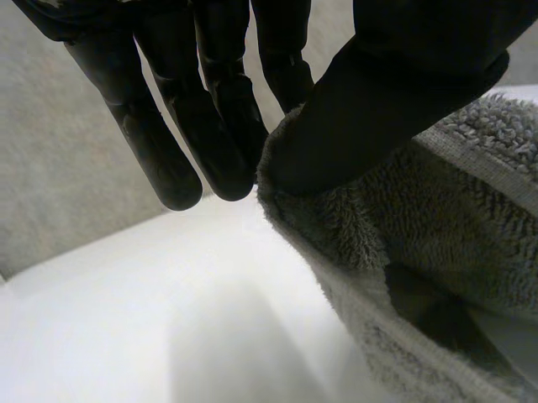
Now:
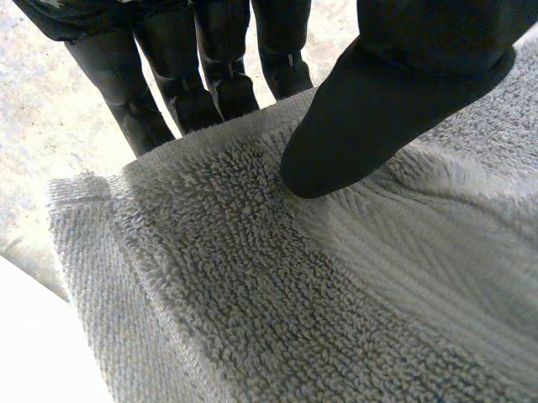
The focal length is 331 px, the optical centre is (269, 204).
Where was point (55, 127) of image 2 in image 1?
[46, 135]
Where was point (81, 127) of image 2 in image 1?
[67, 141]
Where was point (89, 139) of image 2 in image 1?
[69, 152]
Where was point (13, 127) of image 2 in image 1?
[12, 124]
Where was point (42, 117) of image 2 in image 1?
[38, 125]
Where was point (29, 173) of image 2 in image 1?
[10, 162]
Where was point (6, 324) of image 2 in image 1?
out of view
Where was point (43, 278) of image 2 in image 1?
out of view
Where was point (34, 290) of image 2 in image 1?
out of view
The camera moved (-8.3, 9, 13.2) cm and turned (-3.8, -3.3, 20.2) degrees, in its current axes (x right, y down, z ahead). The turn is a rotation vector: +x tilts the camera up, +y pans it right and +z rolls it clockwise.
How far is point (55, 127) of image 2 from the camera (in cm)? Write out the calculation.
Match in image 1: (46, 135)
Lens distortion: small
Without the rotation = (46, 135) rotated by (3.8, 3.3, -20.2) degrees = (57, 191)
Parallax in y = 191 − 127 = 64 px
Pixels from centre = 191 − 204 = -13 px
Depth = (focal length × move down − pixels from centre × move ahead) / parallax = (331 × 9 − (-13) × 13.2) / 64 = (2979 − (-171.6)) / 64 = 3150.6 / 64 = 49.2 cm
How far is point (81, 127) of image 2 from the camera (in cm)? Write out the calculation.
Match in image 1: (67, 141)
Lens distortion: small
Without the rotation = (67, 141) rotated by (3.8, 3.3, -20.2) degrees = (78, 190)
Parallax in y = 190 − 127 = 63 px
Pixels from centre = 190 − 204 = -14 px
Depth = (focal length × move down − pixels from centre × move ahead) / parallax = (331 × 9 − (-14) × 13.2) / 63 = (2979 − (-184.8)) / 63 = 3163.8 / 63 = 50.2 cm
